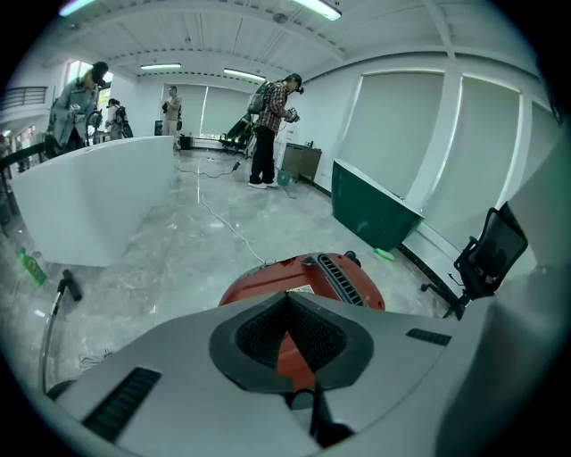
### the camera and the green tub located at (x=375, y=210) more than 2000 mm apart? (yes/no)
no

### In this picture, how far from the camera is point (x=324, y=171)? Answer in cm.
263 cm

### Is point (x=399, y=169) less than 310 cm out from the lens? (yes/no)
yes

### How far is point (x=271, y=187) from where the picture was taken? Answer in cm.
207 cm

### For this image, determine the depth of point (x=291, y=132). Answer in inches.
131 in

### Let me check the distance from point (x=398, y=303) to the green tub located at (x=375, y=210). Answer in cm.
86 cm

